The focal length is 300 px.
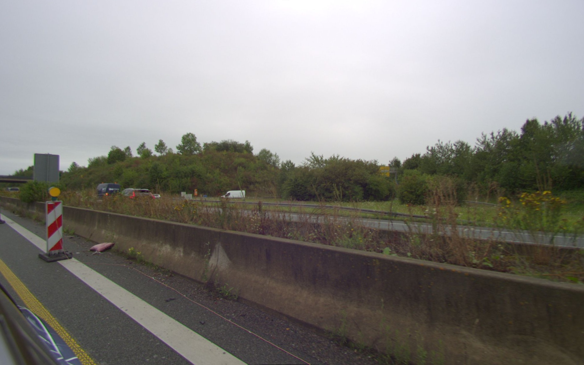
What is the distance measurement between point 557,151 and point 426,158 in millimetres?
35176

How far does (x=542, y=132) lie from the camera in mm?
44362

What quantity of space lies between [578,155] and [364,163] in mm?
26852

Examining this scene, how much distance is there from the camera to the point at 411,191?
33.8 meters

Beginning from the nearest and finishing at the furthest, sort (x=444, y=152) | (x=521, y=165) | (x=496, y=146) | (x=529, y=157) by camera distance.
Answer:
1. (x=529, y=157)
2. (x=521, y=165)
3. (x=496, y=146)
4. (x=444, y=152)

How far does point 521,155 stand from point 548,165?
3.96 m

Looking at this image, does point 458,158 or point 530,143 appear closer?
point 530,143

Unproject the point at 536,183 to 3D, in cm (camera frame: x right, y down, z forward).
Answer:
(3565, 26, 4347)

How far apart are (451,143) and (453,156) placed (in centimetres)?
426

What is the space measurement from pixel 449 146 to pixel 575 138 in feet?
106

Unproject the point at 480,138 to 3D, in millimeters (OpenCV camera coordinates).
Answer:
(34310, -7462, 54045)

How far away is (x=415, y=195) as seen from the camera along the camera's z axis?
1326 inches

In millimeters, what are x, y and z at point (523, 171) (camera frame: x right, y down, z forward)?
(33912, -1435, 43602)

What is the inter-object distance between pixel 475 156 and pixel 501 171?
9.72m

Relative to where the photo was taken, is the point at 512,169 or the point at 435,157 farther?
the point at 435,157

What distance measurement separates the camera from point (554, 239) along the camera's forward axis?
9.84 ft

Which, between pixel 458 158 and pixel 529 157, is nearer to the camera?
pixel 529 157

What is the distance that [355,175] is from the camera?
39.9m

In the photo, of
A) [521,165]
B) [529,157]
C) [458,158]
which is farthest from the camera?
[458,158]

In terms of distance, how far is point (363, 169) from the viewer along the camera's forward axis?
43.0 metres

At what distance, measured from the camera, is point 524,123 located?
159 feet

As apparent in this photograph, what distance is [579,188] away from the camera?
3832cm

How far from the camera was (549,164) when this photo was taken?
43170 mm
